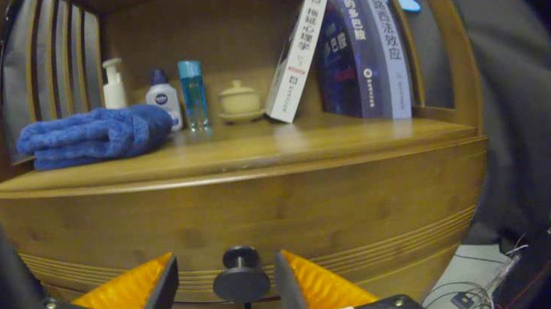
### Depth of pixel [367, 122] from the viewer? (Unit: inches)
11.4 in

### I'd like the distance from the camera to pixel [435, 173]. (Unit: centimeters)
18.2 cm

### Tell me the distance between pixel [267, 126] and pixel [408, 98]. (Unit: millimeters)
208 mm

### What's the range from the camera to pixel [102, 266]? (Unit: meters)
0.148 m

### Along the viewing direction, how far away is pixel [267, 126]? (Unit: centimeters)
33.3 cm

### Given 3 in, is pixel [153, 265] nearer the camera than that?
No

